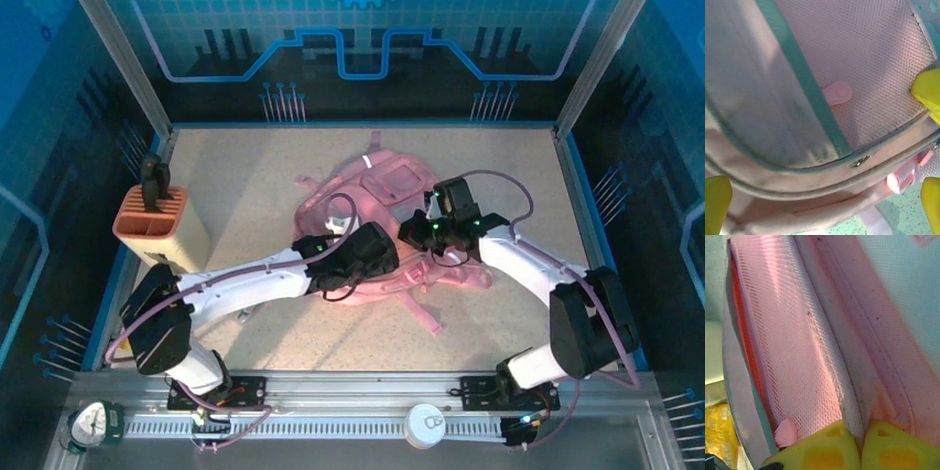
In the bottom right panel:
Point (904, 459) is at a depth of 69 mm.
The camera sees point (705, 301) at a depth of 581 mm.
The estimated distance from point (904, 459) to point (710, 237) is 542 mm.
Point (808, 456) has a depth from the camera of 71 mm.
From the viewpoint of this photo, point (707, 449) is 592 mm away.
As the crow flies, point (705, 301) to point (710, 303) is 34 mm.
From the lens, point (838, 453) is about 71 mm away.
